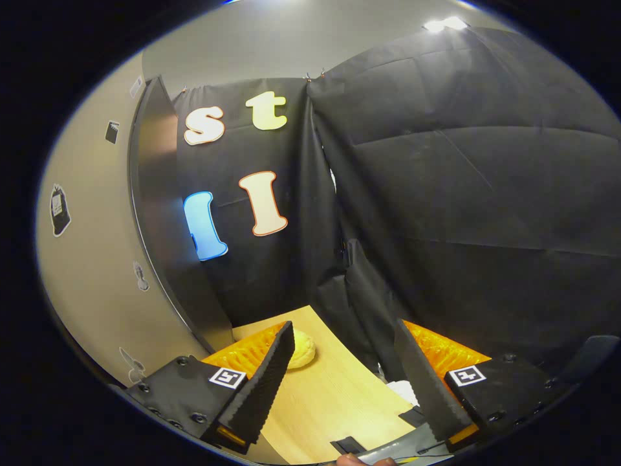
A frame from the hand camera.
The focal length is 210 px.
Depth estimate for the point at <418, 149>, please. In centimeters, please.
From the lens, the point at <418, 149> is about 48.7 centimeters away.
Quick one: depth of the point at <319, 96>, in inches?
The depth of the point at <319, 96> is 30.1 inches.
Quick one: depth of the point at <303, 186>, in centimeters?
The point at <303, 186> is at a depth of 89.4 centimeters.
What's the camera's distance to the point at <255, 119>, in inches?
The z-distance from the camera to the point at <255, 119> is 30.2 inches.
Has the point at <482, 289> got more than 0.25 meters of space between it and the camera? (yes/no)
yes
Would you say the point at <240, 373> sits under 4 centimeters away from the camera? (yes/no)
no
